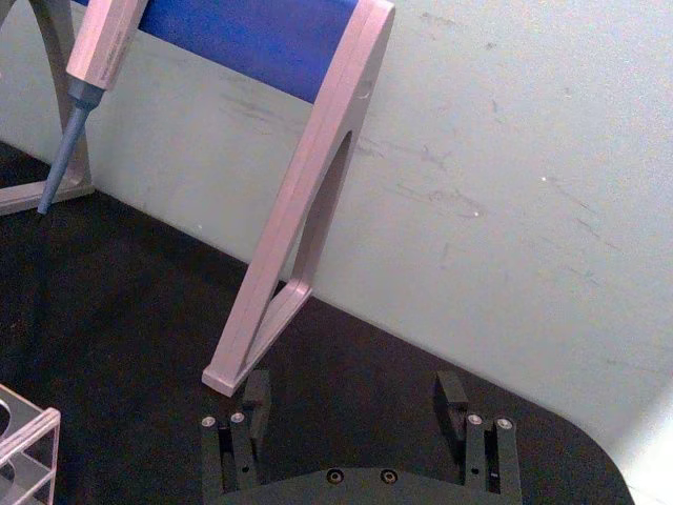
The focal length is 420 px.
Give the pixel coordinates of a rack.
(26, 436)

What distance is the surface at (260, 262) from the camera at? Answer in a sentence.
The surface at (260, 262) sits about 276 mm away.

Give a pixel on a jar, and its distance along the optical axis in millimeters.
I can't find the jar in this picture.

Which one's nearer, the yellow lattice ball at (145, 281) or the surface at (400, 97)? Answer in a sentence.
There isn't a yellow lattice ball in this view.

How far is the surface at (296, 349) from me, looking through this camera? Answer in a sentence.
Its depth is about 366 mm.

